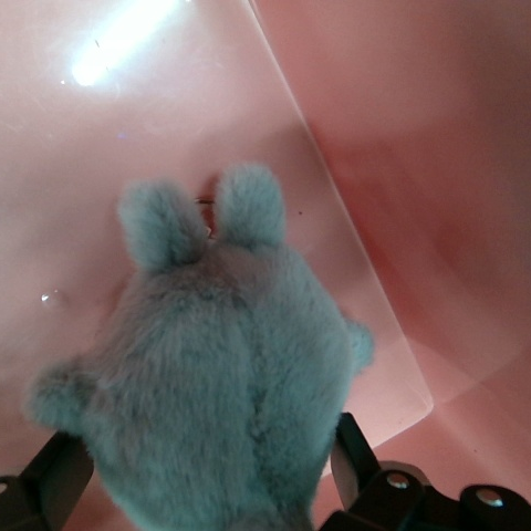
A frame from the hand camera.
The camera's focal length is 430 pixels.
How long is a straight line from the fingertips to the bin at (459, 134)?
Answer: 130 mm
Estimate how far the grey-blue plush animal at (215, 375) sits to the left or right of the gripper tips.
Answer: right by 4 mm
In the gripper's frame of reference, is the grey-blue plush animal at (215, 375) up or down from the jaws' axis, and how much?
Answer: up by 36 mm
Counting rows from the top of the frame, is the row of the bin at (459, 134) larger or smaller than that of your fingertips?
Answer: smaller
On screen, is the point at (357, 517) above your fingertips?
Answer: no
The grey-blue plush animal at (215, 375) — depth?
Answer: 114 mm
